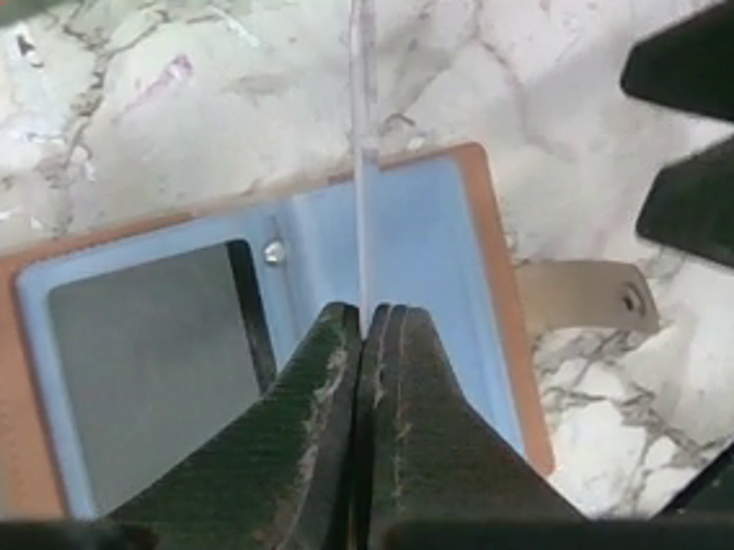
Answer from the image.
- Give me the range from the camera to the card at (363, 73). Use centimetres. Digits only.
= 31.1
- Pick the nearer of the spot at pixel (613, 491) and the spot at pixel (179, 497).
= spot at pixel (179, 497)
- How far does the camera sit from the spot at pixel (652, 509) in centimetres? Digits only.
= 38.1
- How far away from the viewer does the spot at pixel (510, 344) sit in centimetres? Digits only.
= 33.5
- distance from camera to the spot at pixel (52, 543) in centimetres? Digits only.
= 3.5
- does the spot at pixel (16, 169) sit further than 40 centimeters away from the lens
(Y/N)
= N
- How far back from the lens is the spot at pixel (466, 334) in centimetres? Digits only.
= 32.3
